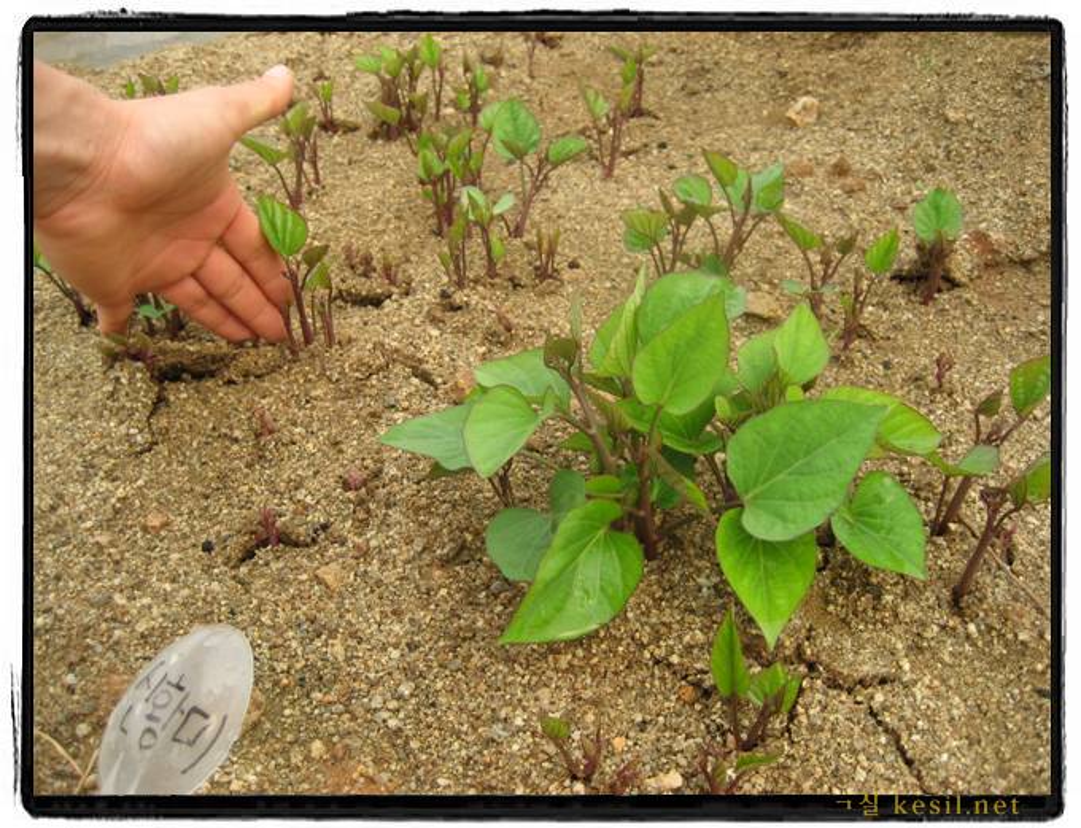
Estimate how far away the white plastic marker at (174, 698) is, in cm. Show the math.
Opposite edges: (233, 626), (125, 794)
Physical size across the view ≈ 6.7 cm
Size in pixels = sqrt((233 - 125)^2 + (794 - 626)^2) = 200 px
Focal length ≈ 1060 px
Depth = focal length * physical size / size in pixels = 1060 * 6.7 / 200 = 35.5 cm
